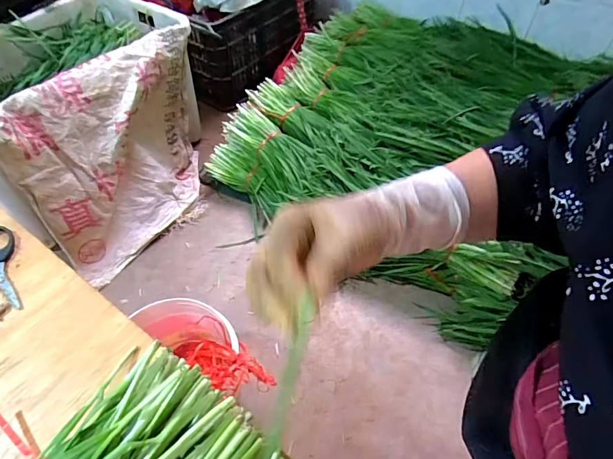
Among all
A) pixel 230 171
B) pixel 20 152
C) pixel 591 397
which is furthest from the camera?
pixel 230 171

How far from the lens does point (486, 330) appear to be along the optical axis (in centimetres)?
84.5

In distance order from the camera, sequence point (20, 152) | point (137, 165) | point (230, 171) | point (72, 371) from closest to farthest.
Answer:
point (72, 371) < point (20, 152) < point (137, 165) < point (230, 171)

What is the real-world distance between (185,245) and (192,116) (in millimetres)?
413

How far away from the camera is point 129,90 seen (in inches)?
36.75

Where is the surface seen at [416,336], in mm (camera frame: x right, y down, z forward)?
(239, 236, 918)

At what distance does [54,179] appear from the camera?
2.759ft

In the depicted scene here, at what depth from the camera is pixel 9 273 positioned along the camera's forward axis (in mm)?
393

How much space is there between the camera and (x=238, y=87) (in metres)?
1.453

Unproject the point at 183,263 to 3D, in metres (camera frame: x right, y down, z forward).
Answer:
(-0.320, 0.087, 1.032)

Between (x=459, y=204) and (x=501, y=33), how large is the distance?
1.311 metres

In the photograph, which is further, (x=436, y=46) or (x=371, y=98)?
(x=436, y=46)

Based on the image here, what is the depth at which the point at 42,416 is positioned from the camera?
30.9 cm

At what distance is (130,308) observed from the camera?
3.187 feet

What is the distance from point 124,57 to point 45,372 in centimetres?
82.5

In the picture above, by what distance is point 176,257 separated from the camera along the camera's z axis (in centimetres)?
104.1

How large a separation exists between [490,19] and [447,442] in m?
1.270

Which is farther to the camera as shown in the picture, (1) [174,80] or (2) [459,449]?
(1) [174,80]

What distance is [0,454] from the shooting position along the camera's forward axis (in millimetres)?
294

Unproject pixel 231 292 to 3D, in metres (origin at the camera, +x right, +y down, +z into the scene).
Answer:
(-0.186, 0.156, 0.991)

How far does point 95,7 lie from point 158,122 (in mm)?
461

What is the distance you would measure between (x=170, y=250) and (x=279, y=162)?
36.7cm

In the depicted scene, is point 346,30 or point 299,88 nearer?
point 299,88
